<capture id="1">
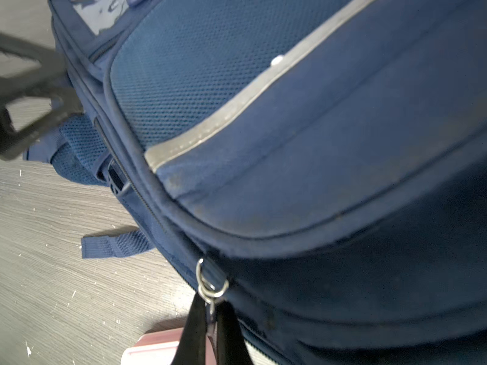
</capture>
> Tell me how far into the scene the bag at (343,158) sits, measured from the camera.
6.7 centimetres
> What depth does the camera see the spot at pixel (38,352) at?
24.3 centimetres
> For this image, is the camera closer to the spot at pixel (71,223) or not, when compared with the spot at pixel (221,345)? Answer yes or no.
no
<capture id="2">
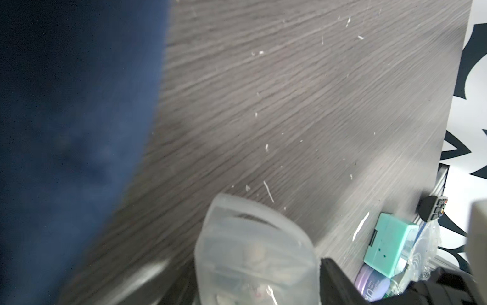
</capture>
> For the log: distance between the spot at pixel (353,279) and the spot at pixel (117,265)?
25.6 centimetres
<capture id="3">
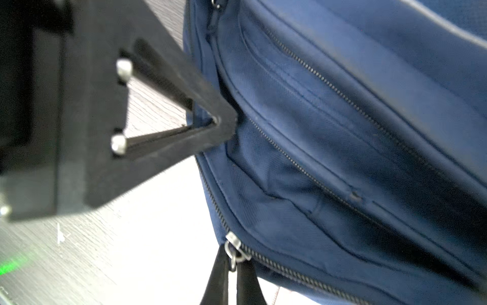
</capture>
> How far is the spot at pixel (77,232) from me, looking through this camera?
19.0 centimetres
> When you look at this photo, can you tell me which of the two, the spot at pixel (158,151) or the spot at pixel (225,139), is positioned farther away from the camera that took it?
the spot at pixel (225,139)
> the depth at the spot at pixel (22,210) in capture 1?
27.2 centimetres
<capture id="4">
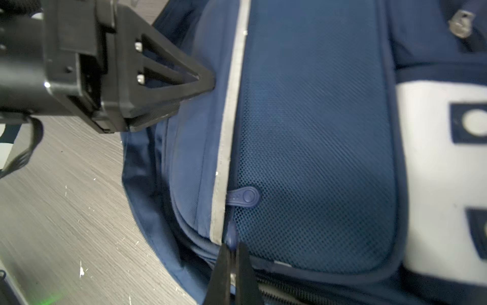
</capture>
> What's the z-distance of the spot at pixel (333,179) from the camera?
10.1 centimetres
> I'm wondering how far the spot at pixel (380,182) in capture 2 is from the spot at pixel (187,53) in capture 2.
22.7 centimetres
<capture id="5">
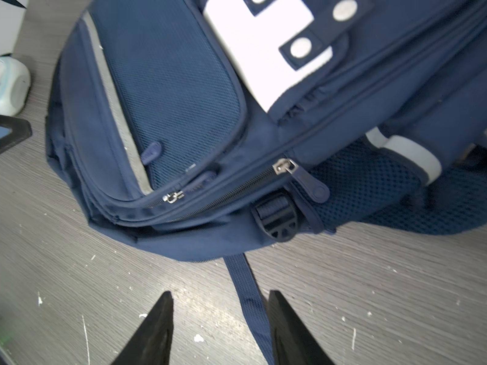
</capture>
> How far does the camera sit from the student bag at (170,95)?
17.6 centimetres
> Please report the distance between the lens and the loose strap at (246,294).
21.5 centimetres
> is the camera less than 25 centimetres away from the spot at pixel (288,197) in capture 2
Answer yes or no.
yes
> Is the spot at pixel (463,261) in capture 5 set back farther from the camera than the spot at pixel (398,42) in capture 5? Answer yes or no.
yes
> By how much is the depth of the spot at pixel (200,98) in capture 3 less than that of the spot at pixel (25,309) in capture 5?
22.7 centimetres
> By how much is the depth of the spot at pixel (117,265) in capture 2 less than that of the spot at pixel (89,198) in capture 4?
19.0 centimetres
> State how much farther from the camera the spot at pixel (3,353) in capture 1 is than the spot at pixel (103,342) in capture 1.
4.7 centimetres
